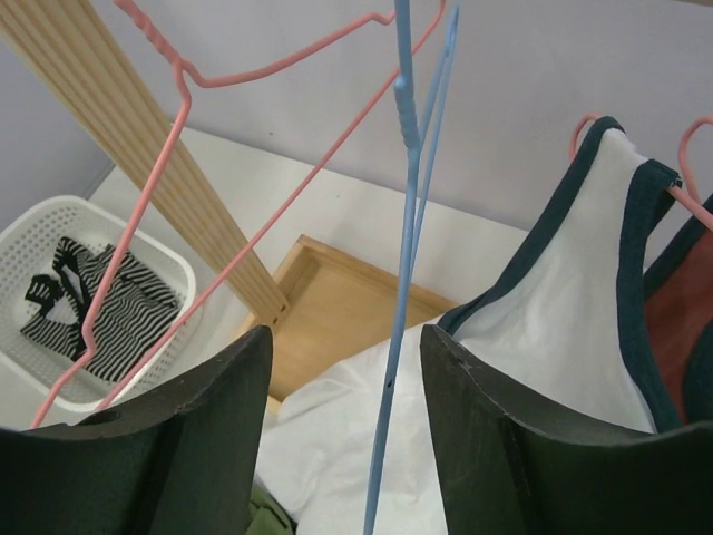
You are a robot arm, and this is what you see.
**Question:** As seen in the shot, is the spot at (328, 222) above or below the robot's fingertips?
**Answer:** Above.

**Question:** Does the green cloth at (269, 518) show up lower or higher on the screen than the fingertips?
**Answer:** Lower.

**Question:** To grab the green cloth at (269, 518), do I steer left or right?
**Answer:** Left.

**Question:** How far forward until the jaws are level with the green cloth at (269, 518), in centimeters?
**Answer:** Around 1.9 cm.

